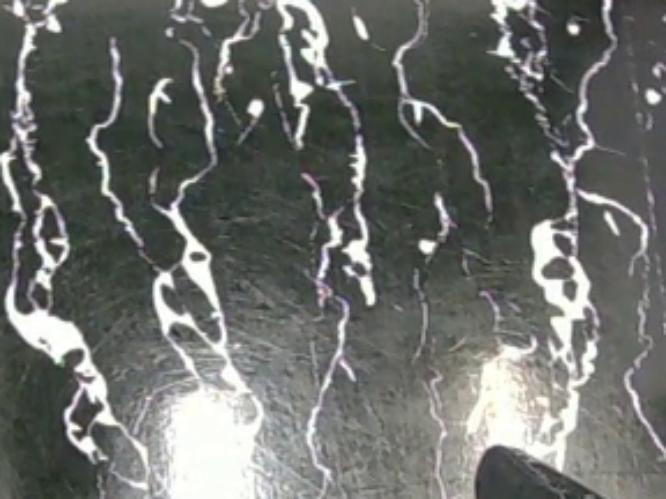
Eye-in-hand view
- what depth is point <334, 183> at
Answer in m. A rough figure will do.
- 0.37 m
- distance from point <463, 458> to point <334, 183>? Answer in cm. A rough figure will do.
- 12 cm
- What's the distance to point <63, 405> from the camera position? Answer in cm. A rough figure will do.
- 32 cm
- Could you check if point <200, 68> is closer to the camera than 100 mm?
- no
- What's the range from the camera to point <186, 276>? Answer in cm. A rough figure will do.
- 35 cm
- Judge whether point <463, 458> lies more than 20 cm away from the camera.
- yes
